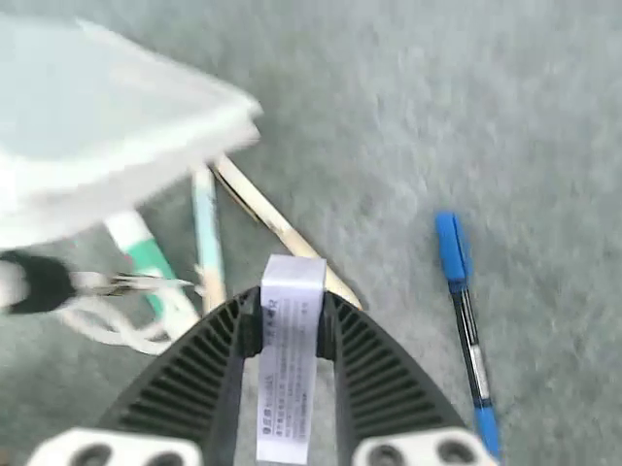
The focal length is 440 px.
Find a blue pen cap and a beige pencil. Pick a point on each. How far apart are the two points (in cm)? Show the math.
Blue pen cap: pixel (452, 240), depth: about 27.1 cm
Beige pencil: pixel (243, 189), depth: about 27.5 cm
Offset in the image plane: about 13.4 cm
Depth offset = 27.5 - 27.1 = 0.4 cm
Distance = sqrt(offset in the image plane^2 + depth offset^2) = sqrt(13.4^2 + 0.4^2) = 13.4 cm
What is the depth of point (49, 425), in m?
0.265
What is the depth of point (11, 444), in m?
0.264
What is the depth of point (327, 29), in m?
0.310
